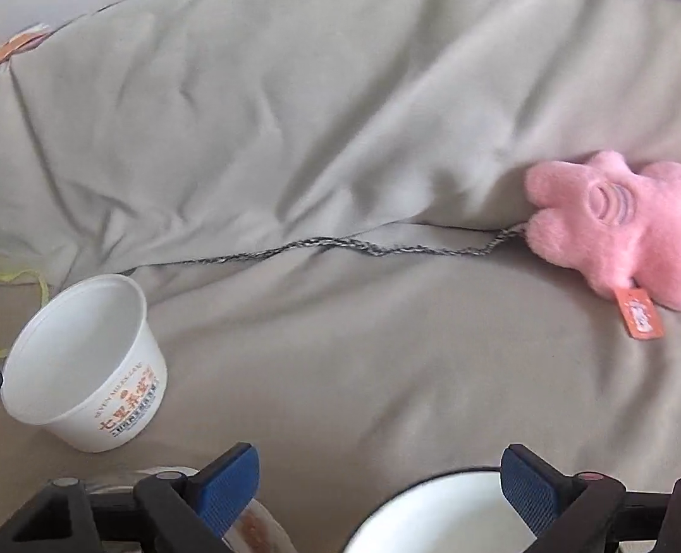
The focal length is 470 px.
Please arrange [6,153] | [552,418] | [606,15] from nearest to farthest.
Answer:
[552,418] → [606,15] → [6,153]

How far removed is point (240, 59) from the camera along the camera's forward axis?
1.319ft

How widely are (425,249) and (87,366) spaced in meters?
0.334

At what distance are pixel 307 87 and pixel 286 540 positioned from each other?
367mm

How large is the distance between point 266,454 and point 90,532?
266 millimetres

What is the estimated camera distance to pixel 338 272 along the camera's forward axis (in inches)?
17.50

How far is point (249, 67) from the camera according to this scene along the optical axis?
1.332 ft

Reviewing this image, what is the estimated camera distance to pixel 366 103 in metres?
0.411

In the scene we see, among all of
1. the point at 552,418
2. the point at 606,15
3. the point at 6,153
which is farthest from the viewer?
the point at 6,153

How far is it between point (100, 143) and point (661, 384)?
59.3 centimetres

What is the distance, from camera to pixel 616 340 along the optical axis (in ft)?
1.112

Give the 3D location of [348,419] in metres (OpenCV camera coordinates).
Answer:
(0.005, 0.102, 0.326)

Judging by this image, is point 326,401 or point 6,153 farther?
point 6,153

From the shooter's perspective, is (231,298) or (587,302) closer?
(587,302)

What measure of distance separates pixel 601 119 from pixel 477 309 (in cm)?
22.6

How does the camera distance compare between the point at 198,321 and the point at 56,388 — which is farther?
the point at 198,321

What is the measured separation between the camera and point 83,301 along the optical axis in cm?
37.1

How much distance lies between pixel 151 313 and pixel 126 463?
157mm

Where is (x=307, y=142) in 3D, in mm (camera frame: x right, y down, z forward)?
(-33, -130, 444)

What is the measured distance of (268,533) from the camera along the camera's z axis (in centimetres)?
23.8

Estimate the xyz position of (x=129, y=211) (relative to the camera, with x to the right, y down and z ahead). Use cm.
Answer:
(-25.0, -8.3, 52.0)

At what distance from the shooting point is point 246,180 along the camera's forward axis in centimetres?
47.6

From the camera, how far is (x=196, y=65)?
40.7 cm
